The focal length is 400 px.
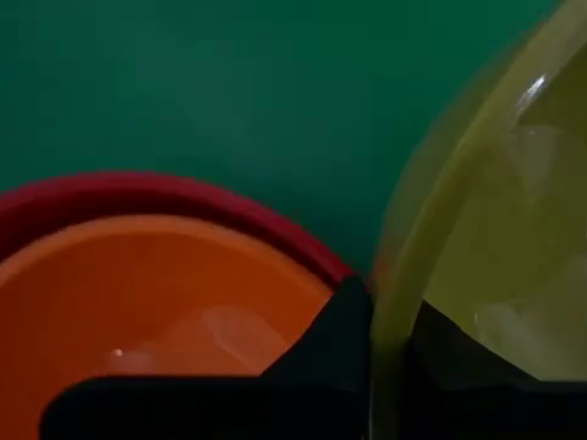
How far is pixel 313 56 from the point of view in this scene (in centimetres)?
24.8

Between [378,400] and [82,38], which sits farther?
[82,38]

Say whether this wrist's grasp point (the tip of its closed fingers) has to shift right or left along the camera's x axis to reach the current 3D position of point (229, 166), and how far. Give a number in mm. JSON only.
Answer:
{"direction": "left", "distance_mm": 63}

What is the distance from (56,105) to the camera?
0.924ft

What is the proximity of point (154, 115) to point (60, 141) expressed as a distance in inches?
2.72

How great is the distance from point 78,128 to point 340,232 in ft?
0.62

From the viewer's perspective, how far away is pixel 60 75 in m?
0.28

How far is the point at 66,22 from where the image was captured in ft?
0.91

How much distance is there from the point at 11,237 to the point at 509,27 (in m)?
0.28

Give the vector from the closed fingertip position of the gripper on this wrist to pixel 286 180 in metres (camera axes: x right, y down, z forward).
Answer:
(-0.025, -0.044, 0.149)

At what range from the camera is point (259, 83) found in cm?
25.5

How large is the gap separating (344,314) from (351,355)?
0.02 meters

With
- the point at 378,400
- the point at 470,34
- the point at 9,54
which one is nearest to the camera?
the point at 378,400

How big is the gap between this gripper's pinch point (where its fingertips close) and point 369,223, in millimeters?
143

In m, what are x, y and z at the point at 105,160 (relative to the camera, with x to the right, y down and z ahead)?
(-0.124, -0.040, 0.277)

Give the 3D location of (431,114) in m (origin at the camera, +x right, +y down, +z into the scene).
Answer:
(0.085, -0.065, 0.236)

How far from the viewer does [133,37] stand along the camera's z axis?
268 millimetres

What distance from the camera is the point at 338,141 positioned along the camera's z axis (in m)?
0.25

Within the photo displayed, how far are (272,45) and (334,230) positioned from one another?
0.405ft

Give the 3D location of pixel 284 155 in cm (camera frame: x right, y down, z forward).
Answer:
(-0.5, -4.1, 25.6)

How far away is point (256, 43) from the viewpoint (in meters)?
0.25

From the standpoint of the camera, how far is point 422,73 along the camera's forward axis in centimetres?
23.6

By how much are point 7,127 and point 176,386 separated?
1.045ft

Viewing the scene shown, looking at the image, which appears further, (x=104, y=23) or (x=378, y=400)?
(x=104, y=23)

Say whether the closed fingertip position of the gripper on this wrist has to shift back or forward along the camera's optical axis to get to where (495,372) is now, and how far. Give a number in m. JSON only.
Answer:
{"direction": "back", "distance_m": 0.053}

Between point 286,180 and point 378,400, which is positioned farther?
point 286,180

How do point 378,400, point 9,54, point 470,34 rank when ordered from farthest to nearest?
point 9,54
point 470,34
point 378,400
